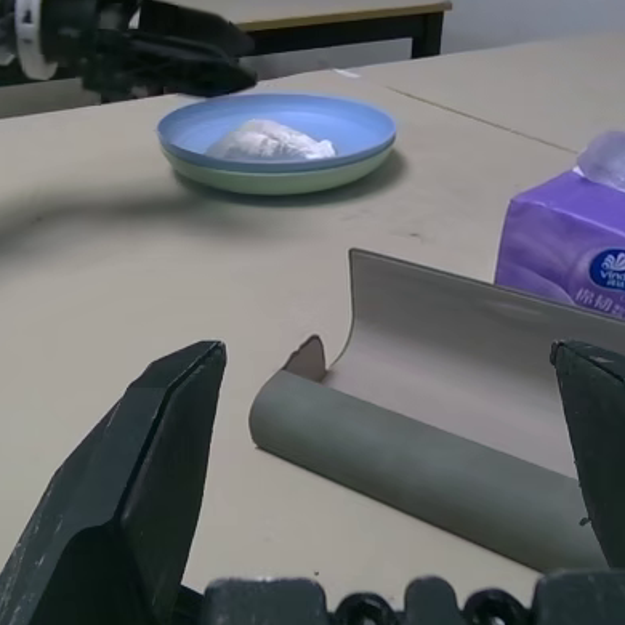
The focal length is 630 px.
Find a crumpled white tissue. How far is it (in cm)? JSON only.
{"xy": [273, 140], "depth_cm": 44.7}
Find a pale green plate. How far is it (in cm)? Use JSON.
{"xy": [298, 177], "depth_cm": 43.8}
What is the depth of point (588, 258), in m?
0.291
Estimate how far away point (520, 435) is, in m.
0.257
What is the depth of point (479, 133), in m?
0.609
